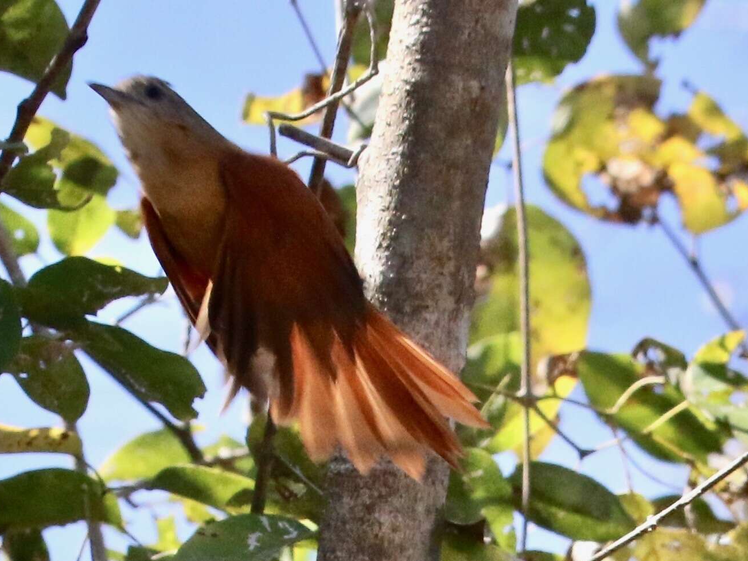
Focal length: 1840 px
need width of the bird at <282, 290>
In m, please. ~0.047 meters
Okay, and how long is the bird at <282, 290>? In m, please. ~0.143 meters
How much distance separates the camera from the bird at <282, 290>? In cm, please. ~50.7 centimeters
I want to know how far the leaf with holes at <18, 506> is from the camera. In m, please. ~0.514 meters
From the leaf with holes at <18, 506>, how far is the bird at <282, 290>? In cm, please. ~9.5 centimeters
